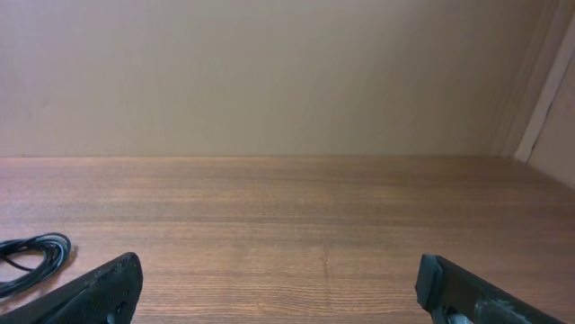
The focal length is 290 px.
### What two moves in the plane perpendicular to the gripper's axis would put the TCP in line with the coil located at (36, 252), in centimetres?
left by 31.0, down by 18.1

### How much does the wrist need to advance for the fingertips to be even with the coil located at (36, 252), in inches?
8.1

